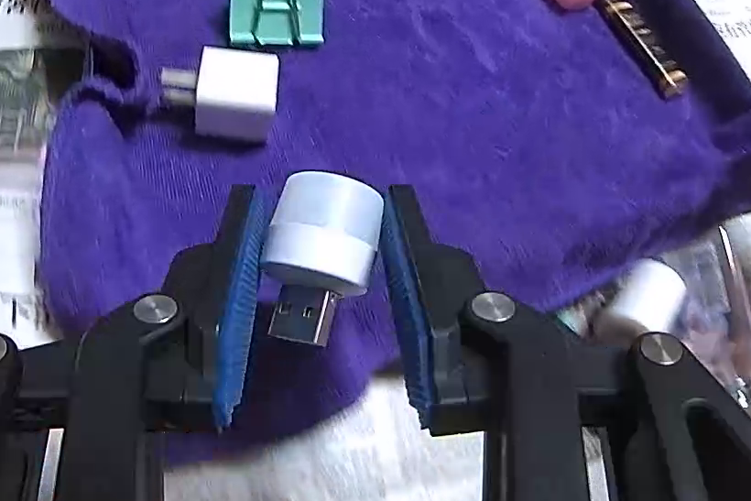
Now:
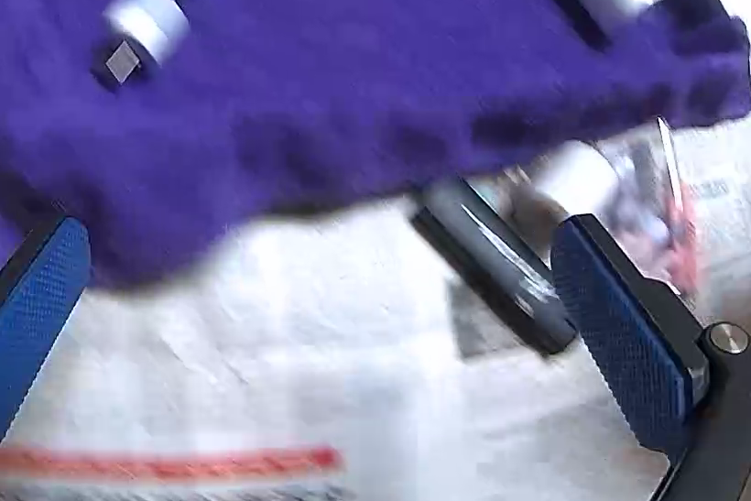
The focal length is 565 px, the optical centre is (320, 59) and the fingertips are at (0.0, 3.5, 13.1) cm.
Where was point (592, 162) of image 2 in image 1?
[664, 277]
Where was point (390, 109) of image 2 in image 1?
[481, 255]
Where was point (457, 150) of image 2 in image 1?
[547, 289]
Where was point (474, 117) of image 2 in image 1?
[562, 256]
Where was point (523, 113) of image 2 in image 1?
[601, 241]
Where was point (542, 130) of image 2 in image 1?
[617, 254]
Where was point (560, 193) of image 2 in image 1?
[637, 311]
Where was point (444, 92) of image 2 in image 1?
[525, 226]
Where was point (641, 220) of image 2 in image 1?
[707, 319]
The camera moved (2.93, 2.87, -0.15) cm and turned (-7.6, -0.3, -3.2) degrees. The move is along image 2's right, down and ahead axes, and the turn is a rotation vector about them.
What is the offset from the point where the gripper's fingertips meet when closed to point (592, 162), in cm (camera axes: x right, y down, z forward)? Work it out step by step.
Match in image 1: (664, 277)
Lens distortion: too large to triangulate
Depth by eye ≈ 18.3 cm
Right of the camera ≈ 9.7 cm
Down from the camera ≈ 3.7 cm
From the fingertips = (right, down, depth) - fingertips = (9.7, 3.7, 18.3) - (0.0, 3.5, 13.1) = (9.7, 0.2, 5.2) cm
Between the fingers? no
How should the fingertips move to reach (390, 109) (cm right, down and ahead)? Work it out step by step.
Match in image 1: (481, 255)
Lens distortion: too large to triangulate
Depth by eye ≈ 16.6 cm
Right of the camera = (x - centre x) * depth / focal length = (390 - 320) * 16.6 / 565 = 2.1 cm
Down from the camera = (y - centre y) * depth / focal length = (109 - 59) * 16.6 / 565 = 1.5 cm
From the fingertips = (right, down, depth) - fingertips = (2.1, 1.5, 16.6) - (0.0, 3.5, 13.1) = (2.1, -2.0, 3.5) cm
Between the fingers? no
